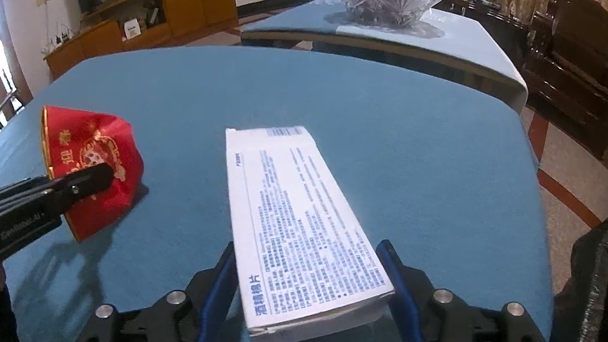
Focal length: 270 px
Side to side, the width of the white box at (305, 224) is about 0.052 m.
The bench at (395, 125) sits 0.223 m from the camera.
